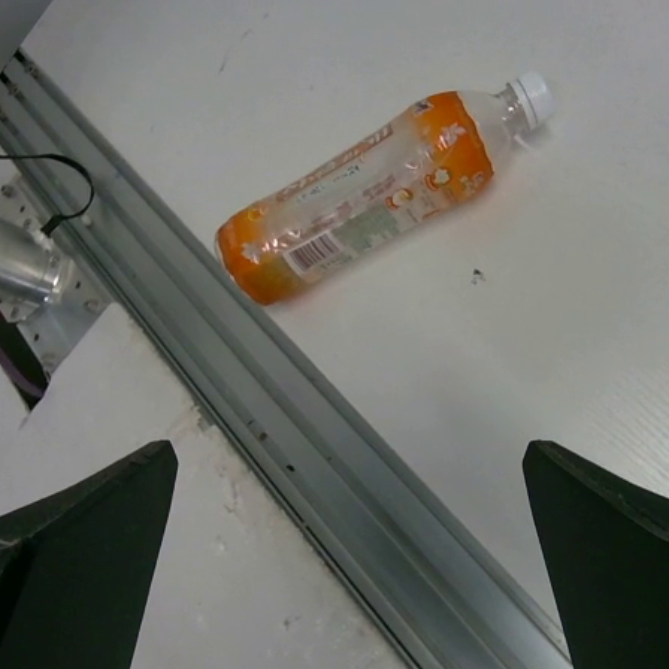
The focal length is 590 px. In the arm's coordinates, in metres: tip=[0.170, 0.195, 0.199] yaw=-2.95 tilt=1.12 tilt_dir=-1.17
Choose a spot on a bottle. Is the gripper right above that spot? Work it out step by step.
Bottle: pixel (426, 163)
Spot straight below the gripper: (499, 480)
Offset right in the picture ~ -0.020 m
Offset up in the picture ~ 0.179 m
Picture right, in the arm's axes = (cos(yaw), sin(yaw)) = (cos(-2.95), sin(-2.95)) = (-0.982, -0.190)
Picture up, in the arm's axes = (-sin(yaw), cos(yaw)) = (0.190, -0.982)
Move = offset right * picture right + offset up * picture up = -0.020 * (-0.982, -0.190) + 0.179 * (0.190, -0.982) = (0.054, -0.172) m
Goal = tip + move = (0.170, 0.195) + (0.054, -0.172) = (0.224, 0.023) m
Distance to move = sqrt(0.054**2 + (-0.172)**2) = 0.180 m
Lined up (within 0.02 m)? 0.180 >= 0.02, so no
